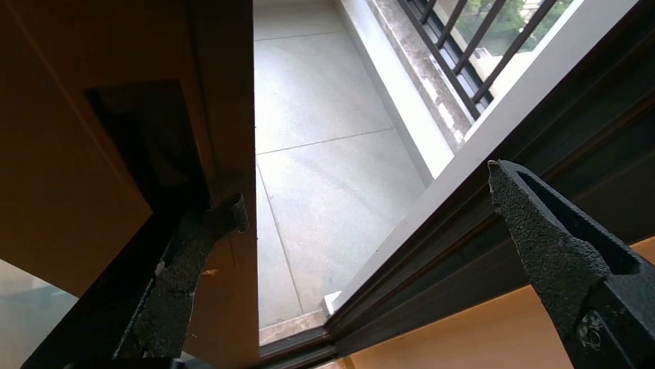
Question: Tell me how far into the scene the tiled balcony floor located at (313, 154) sits, measured from the camera.
1. 2.6 meters
2. 1.4 meters
3. 0.8 meters
Answer: 2.

Question: Is point (295, 298) or point (396, 175) the nearer one?
1. point (396, 175)
2. point (295, 298)
Answer: 2.

Question: Which object, point (634, 67) or point (472, 84), has more distance to the camera?
1. point (634, 67)
2. point (472, 84)
Answer: 2.

